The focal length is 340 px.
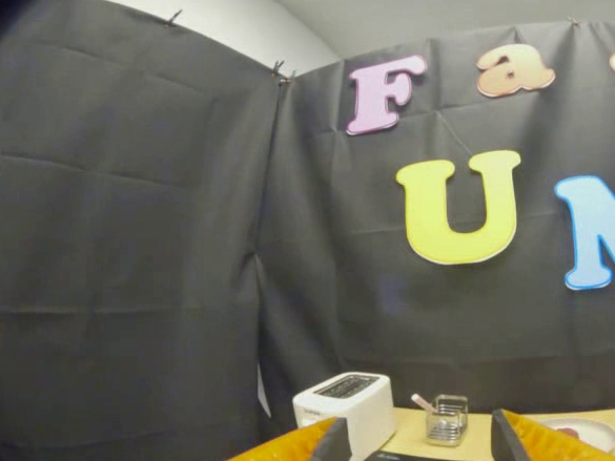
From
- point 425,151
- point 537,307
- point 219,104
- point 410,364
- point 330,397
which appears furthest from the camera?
point 219,104

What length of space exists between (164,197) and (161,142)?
21.4 cm

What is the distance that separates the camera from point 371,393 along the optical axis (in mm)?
596

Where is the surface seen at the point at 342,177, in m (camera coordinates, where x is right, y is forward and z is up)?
(0.106, 1.075, 0.192)

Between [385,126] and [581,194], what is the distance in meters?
0.654

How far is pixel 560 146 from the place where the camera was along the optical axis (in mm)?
686

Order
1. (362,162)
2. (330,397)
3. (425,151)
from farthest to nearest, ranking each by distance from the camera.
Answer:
(362,162) > (425,151) > (330,397)

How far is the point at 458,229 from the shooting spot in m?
0.820

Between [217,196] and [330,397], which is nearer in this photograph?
[330,397]

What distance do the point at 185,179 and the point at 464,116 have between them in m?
0.902

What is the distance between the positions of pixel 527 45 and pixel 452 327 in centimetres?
108.6

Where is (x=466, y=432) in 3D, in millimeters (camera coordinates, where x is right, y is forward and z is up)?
(319, 572, -525)

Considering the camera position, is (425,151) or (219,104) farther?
(219,104)

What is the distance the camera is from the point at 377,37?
2.361 m

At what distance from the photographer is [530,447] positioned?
8.4 centimetres

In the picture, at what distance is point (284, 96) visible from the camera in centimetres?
135.7

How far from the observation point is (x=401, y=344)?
2.803ft

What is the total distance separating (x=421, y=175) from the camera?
910mm

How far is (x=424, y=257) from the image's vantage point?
0.855 m

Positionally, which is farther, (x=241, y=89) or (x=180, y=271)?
(x=241, y=89)

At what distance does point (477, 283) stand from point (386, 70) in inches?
36.16

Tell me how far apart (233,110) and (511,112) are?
100.6 cm

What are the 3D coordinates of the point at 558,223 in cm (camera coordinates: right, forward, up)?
(60.8, 65.9, 3.2)
